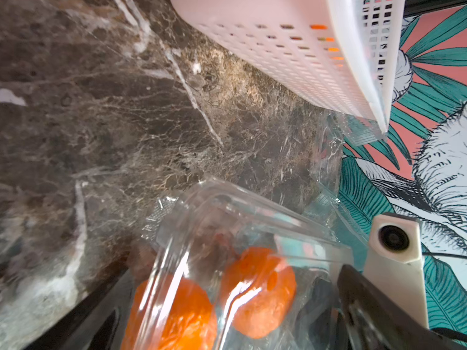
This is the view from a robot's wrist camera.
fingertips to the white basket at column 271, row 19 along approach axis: 1.7 inches.
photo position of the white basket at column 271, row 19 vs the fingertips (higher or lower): Higher.
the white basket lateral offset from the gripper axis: Right 0.6 inches.
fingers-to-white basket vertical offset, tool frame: Up 3.8 inches.
